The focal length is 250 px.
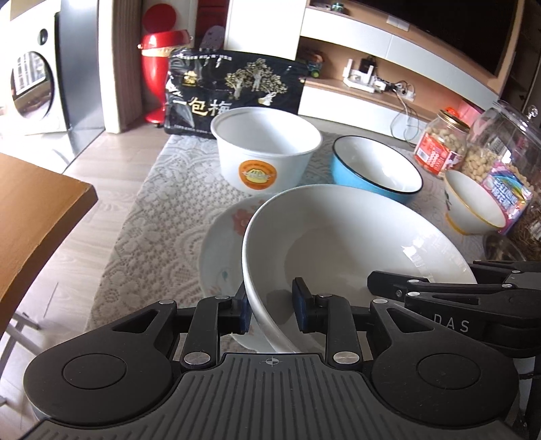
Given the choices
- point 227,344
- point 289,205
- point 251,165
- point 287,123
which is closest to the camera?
point 289,205

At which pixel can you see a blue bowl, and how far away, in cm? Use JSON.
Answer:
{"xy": [375, 169], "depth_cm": 38.1}

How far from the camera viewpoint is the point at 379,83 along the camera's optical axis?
167.9cm

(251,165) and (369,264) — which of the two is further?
(251,165)

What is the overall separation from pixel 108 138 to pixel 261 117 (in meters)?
1.239

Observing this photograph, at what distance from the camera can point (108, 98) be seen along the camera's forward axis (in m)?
1.041

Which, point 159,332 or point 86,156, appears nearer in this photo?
point 159,332

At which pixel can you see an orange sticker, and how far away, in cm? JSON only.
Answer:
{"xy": [257, 175], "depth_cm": 30.4}

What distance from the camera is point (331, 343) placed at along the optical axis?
0.067m

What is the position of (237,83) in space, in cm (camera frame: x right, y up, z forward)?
(-5.5, 22.4, 35.9)

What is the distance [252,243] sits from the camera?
0.131m

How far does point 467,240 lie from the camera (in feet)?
1.173

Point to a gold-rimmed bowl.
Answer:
(473,206)

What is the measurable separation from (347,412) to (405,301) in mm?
94

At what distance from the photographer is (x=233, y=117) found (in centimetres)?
35.3

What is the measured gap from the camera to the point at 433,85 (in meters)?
1.620

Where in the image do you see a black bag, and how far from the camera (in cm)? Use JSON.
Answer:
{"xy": [233, 91], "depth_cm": 36.8}

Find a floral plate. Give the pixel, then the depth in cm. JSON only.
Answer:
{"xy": [222, 250], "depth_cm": 23.5}

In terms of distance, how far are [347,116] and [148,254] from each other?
1756 mm

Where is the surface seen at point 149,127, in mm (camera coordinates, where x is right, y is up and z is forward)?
(-708, 555, 1267)

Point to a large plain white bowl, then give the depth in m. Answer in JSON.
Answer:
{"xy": [338, 244], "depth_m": 0.186}

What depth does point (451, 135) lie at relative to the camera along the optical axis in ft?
1.455

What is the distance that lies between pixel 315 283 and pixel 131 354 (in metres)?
0.134
